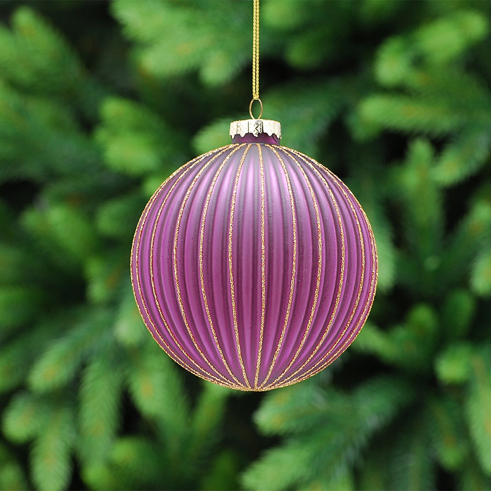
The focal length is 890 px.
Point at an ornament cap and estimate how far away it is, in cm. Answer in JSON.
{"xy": [256, 128], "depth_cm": 29.9}
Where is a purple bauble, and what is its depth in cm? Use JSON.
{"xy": [255, 265], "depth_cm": 27.1}
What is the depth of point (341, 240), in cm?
28.1
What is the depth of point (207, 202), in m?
0.28
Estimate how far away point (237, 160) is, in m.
0.28
